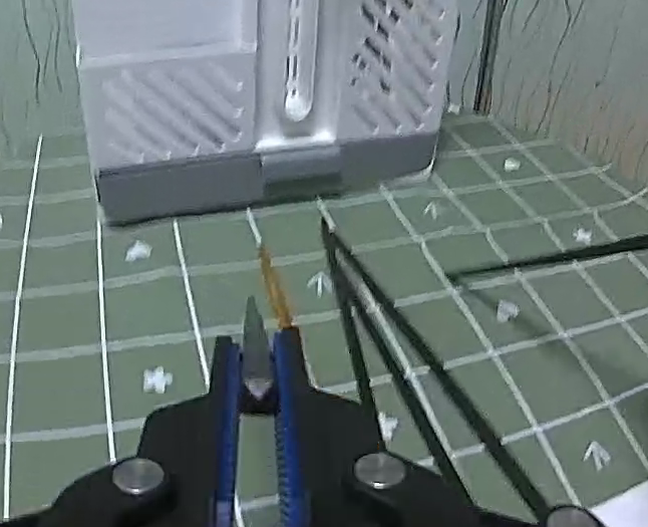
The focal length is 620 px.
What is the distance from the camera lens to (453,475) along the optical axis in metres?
0.256

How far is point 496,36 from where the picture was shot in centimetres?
71.9

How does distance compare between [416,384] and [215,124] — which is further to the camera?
[215,124]

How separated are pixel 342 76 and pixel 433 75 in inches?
2.62

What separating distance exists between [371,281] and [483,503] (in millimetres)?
145

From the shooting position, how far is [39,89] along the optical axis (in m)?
0.726

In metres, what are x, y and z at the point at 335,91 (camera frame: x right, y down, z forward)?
(0.008, -0.107, 0.378)

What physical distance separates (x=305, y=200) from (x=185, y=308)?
0.125m

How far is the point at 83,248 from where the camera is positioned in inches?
14.09

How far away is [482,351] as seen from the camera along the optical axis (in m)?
0.318

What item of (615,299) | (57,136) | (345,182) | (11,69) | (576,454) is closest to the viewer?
(576,454)

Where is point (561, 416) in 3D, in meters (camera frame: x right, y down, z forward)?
(0.120, 0.077, 0.288)

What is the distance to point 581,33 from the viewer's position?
0.719 m

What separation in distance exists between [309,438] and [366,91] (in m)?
0.324

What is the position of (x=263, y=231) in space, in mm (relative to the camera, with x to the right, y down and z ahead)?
(-38, -20, 384)

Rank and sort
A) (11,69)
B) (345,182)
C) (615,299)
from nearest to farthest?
(615,299) → (345,182) → (11,69)

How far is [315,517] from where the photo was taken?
76 millimetres

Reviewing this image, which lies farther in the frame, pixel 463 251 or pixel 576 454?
pixel 463 251

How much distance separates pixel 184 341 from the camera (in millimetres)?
308

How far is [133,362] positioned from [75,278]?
77mm

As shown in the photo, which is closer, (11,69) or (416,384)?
(416,384)

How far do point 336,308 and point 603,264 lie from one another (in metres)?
0.189

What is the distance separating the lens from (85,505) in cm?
7.3
